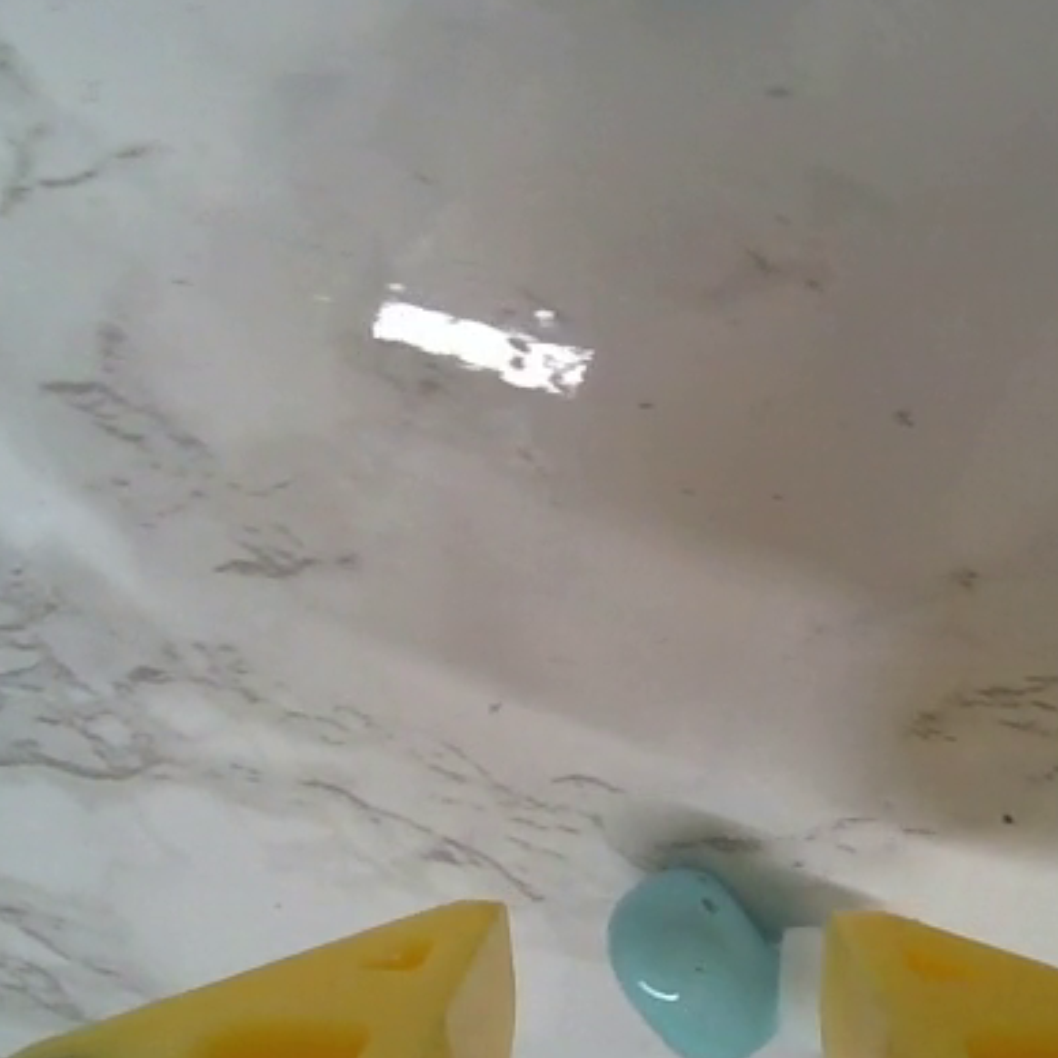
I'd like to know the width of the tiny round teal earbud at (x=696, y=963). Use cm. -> ~2.0 centimeters.
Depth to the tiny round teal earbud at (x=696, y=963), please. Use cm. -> ~10.4 centimeters.
